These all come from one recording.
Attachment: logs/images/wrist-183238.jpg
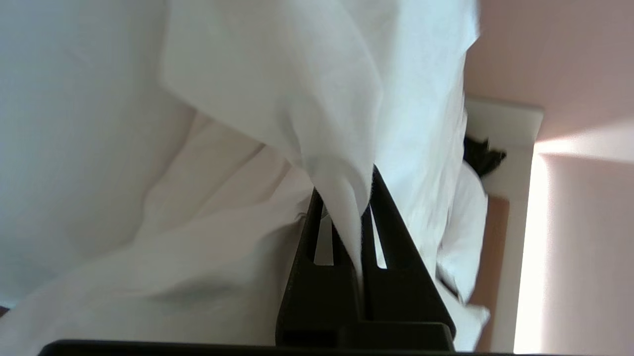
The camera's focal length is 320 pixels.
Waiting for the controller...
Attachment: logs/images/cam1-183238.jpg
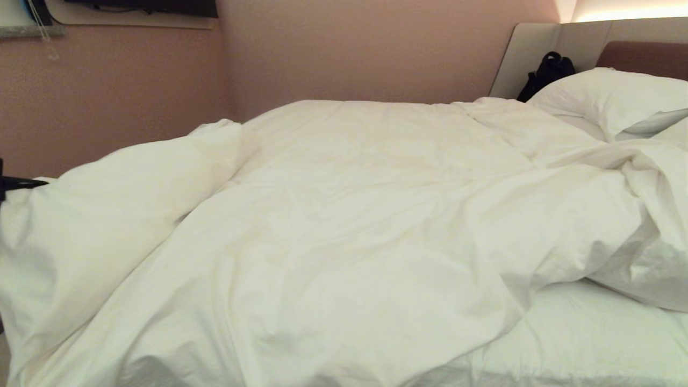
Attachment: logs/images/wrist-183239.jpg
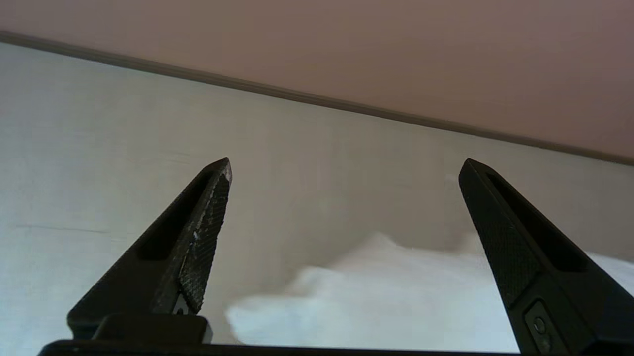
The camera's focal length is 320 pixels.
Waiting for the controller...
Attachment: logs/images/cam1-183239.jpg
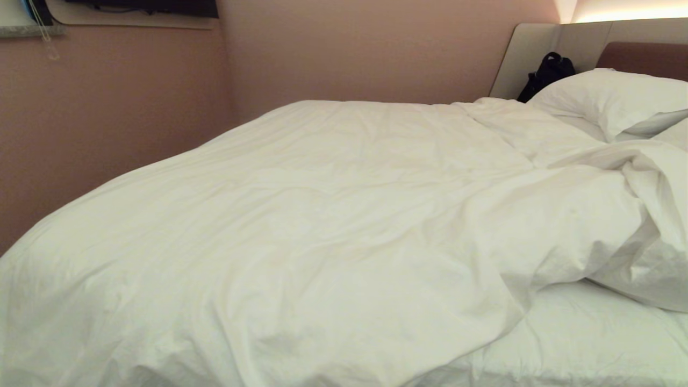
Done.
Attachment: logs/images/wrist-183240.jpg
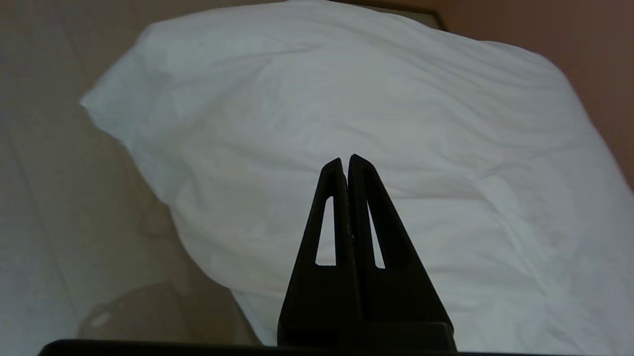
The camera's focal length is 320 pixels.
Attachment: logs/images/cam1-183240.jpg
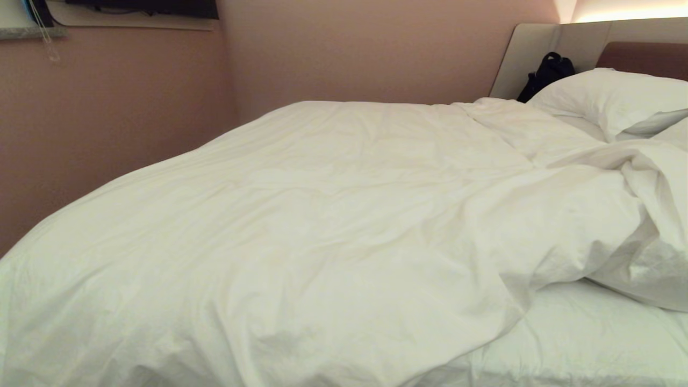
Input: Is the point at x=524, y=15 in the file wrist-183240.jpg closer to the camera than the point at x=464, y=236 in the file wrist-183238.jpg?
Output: No.
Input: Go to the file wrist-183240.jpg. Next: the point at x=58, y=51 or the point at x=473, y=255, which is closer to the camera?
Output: The point at x=473, y=255.
